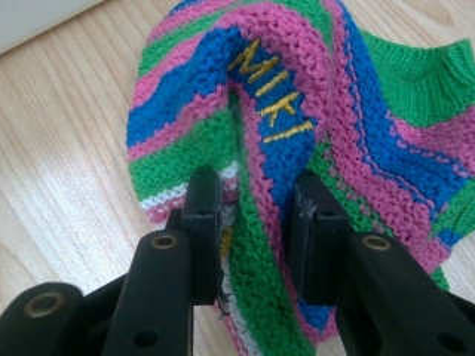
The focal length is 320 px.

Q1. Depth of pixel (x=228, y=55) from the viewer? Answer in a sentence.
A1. It's roughly 9 centimeters from the lens.

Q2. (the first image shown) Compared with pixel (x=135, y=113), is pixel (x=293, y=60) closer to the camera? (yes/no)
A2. Yes.

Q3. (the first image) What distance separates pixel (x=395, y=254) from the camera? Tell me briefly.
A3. About 7 centimeters from the camera.

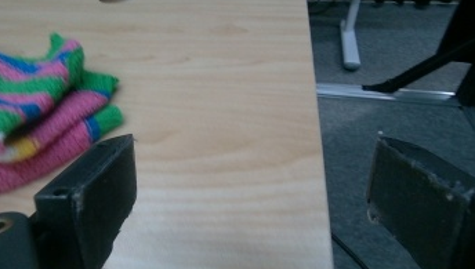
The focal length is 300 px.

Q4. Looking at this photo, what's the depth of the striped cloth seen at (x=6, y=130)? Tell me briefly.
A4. 13 centimeters.

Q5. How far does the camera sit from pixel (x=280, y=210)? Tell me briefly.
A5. Around 15 centimeters.

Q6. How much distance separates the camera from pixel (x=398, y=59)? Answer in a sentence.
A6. The camera is 141 centimeters from pixel (x=398, y=59).

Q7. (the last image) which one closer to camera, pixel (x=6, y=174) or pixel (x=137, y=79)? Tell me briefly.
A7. Looks like pixel (x=6, y=174).

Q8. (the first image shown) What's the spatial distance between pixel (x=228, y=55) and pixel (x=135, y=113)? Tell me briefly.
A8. Best guess: 4 centimeters.

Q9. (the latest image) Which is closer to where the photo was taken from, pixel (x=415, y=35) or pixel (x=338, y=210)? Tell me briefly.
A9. Should be pixel (x=338, y=210).

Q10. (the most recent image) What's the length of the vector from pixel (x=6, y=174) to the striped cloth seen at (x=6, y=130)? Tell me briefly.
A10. Somewhere around 3 centimeters.

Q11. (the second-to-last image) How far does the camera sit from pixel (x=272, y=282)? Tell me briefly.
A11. Approximately 9 centimeters.

